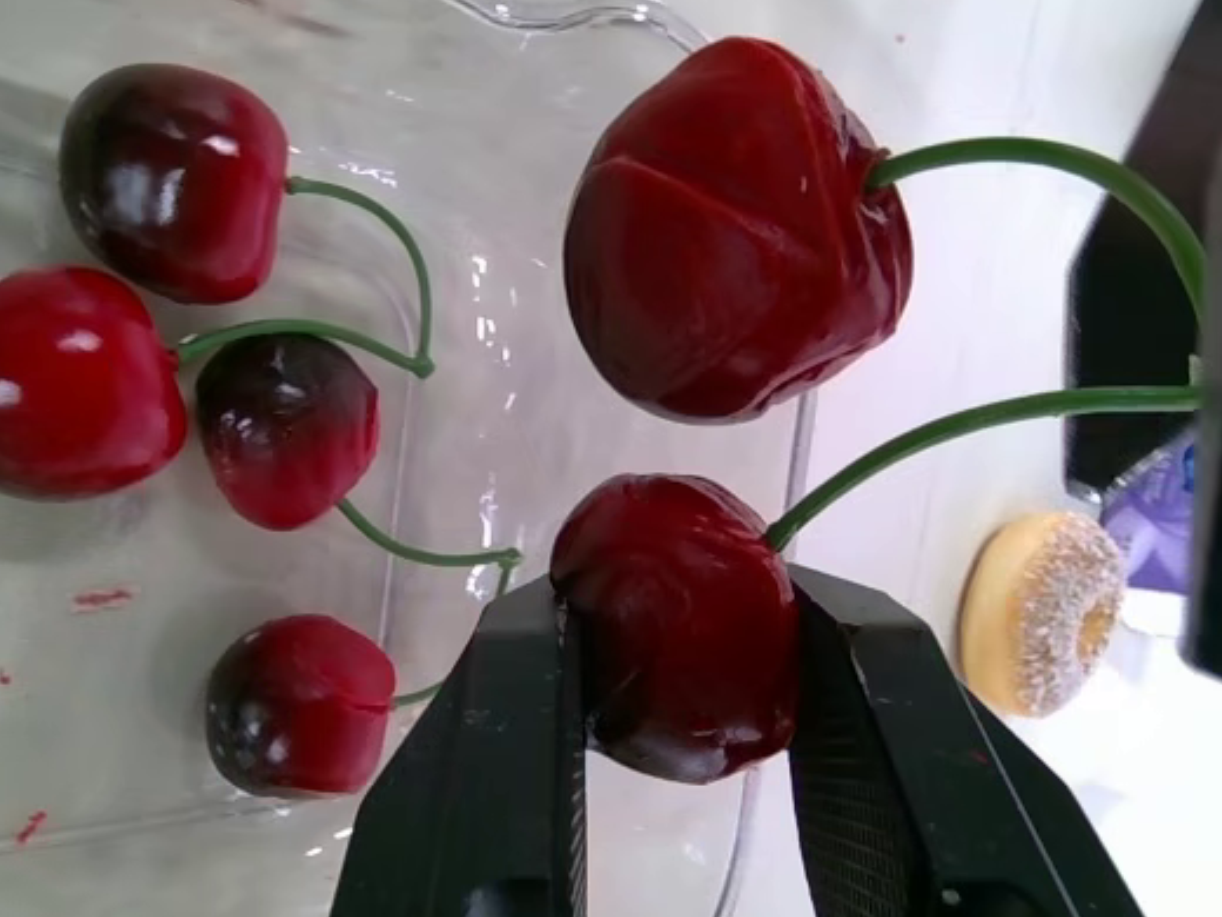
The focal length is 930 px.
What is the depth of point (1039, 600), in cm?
34.1
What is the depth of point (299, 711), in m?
0.15
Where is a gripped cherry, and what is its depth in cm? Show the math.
Pixel: (301, 687)
Opposite edges: (205, 705), (388, 705)
Span in pixels = 388 - 205 = 183 px
Real span ≈ 2.9 cm
Distance from the camera = focal length * real span / span in pixels = 930 * 2.9 / 183 = 14.7 cm
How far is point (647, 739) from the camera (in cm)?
8.7
